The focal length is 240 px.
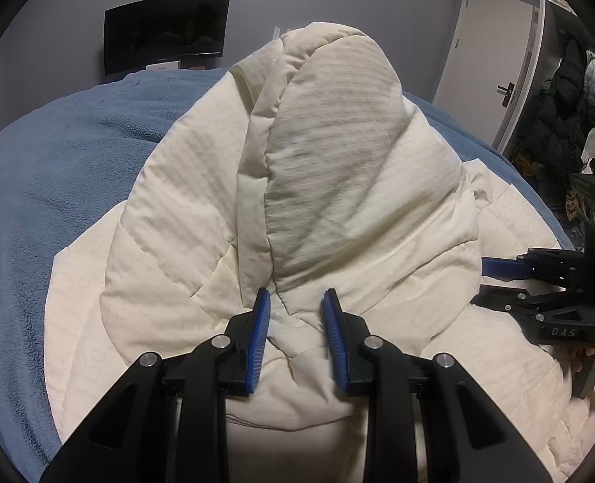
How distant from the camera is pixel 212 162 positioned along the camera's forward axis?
0.128m

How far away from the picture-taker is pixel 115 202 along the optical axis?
0.528 feet

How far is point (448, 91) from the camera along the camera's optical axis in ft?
5.246

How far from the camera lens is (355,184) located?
126 millimetres

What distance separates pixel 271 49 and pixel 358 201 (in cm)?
11.6

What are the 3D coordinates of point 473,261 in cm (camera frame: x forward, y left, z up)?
(14.6, -13.3, -1.5)

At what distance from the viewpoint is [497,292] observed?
12.7 centimetres

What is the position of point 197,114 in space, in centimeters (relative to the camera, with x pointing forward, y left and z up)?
(12.5, 6.2, 7.9)

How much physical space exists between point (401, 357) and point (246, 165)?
0.385 feet

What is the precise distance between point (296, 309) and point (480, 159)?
1.652 ft

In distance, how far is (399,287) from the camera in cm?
12.9

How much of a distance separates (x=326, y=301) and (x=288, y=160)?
0.073m

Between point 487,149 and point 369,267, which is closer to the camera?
point 369,267

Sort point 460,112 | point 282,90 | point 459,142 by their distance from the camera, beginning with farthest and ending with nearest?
point 460,112 → point 459,142 → point 282,90

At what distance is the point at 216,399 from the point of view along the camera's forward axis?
55 millimetres

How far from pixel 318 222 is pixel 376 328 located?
62 mm

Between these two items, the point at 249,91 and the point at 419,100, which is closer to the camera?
the point at 249,91

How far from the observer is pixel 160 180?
0.395ft

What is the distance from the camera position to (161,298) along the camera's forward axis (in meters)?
0.106

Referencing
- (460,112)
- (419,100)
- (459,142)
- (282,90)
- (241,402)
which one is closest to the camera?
(241,402)

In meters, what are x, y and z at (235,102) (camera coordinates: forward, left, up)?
(0.134, 0.040, 0.091)

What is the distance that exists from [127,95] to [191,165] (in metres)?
0.452

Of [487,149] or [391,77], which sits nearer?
[391,77]
